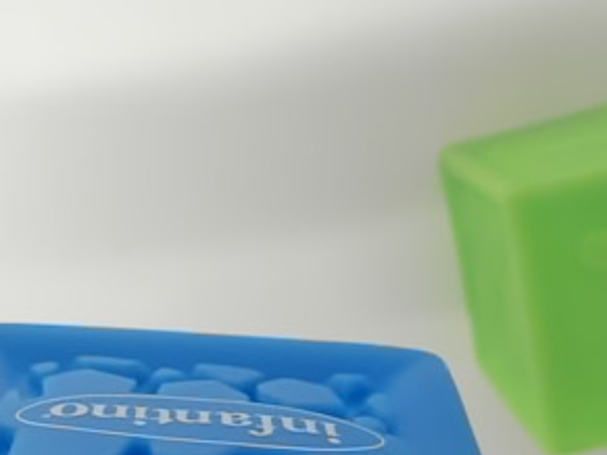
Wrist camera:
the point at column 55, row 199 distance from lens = 235 millimetres.
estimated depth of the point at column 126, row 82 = 231 millimetres.
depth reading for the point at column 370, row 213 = 242 millimetres.
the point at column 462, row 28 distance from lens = 235 millimetres.
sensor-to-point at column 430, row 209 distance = 243 millimetres.
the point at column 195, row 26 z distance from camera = 230 millimetres.
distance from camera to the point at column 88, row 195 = 236 millimetres.
